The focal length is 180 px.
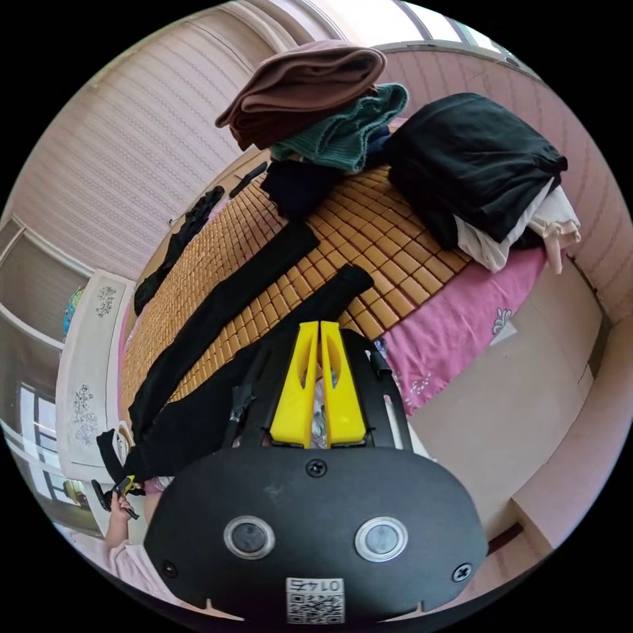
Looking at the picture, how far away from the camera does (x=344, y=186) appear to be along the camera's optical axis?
15.02 inches

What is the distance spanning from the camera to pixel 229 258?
0.507m

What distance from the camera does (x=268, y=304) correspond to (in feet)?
1.174

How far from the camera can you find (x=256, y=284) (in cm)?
37.5

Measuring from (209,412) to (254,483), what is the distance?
39.3 centimetres

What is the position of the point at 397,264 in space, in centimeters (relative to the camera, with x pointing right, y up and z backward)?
(12.2, 9.1, -26.4)

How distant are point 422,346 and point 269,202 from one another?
597mm

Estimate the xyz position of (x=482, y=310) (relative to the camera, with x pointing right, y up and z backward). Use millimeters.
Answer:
(225, 19, -195)

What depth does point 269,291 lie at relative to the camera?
0.366 meters

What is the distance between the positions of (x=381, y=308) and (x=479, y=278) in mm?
156

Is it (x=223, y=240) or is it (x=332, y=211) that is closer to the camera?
(x=332, y=211)

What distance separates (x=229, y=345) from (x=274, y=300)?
5.61 inches

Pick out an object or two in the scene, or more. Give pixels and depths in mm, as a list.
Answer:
- pants [217,310]: 410 mm
- pink sheet [455,323]: 206 mm

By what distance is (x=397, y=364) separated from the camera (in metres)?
0.225

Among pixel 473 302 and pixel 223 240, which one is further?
pixel 223 240

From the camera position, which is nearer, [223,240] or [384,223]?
[384,223]

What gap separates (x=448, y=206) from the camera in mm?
191

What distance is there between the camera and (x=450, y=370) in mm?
214
